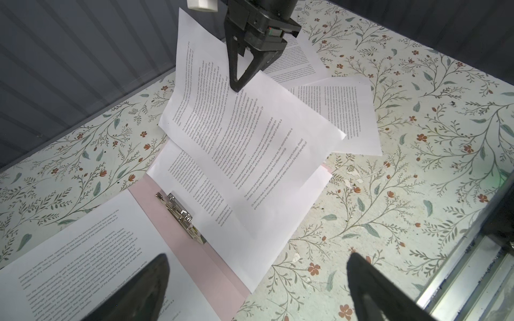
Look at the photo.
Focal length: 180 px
| up-down alignment to the pale pink folder located at (x=225, y=292), tool frame (millimetres) | down: 216 |
| end effector to the small silver metal clip located at (x=181, y=214) axial (millimetres) | 203 |
| the paper located at (x=56, y=283) vertical displacement from fingertip boresight, wrist camera (millimetres) | down: 197 |
| sideways alignment to the paper located at (x=56, y=283) (millimetres) | left: 309 |
| the pale pink folder located at (x=225, y=292) side-to-side offset relative to the gripper (millimetres) | left: 48 |
| the small silver metal clip located at (x=181, y=214) left/right from fingers (millimetres) | left: 141 |
